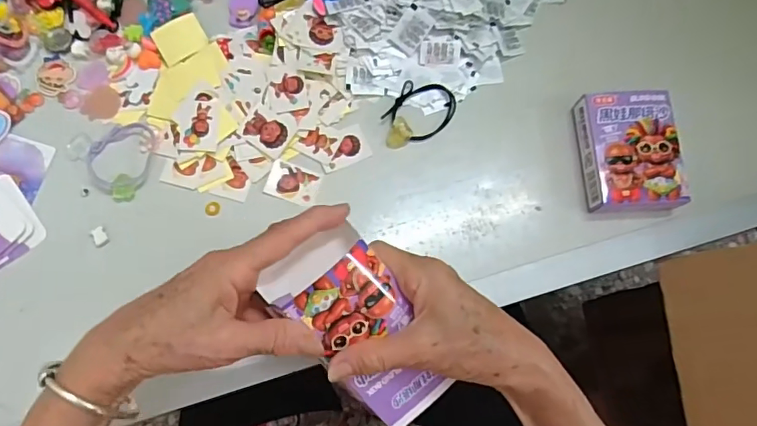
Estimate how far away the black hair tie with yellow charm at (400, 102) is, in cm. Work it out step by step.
Edges: (445, 86), (406, 142)
True size ≈ 5.4 cm
Size in the image = √((445 − 406)² + (142 − 86)²) = 68 px
Focal length ≈ 500 px
Depth = focal length × true size / size in the image = 500 × 5.4 / 68 = 39.7 cm
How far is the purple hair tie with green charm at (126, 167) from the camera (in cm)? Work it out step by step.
Edges: (121, 125), (121, 202)
True size ≈ 6.0 cm
Size in the image = 202 − 125 = 77 px
Depth = focal length × true size / size in the image = 500 × 6.0 / 77 = 39.0 cm
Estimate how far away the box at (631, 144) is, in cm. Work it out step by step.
Edges: (631, 91), (631, 211)
True size ≈ 9.3 cm
Size in the image = 211 − 91 = 120 px
Depth = focal length × true size / size in the image = 500 × 9.3 / 120 = 38.8 cm
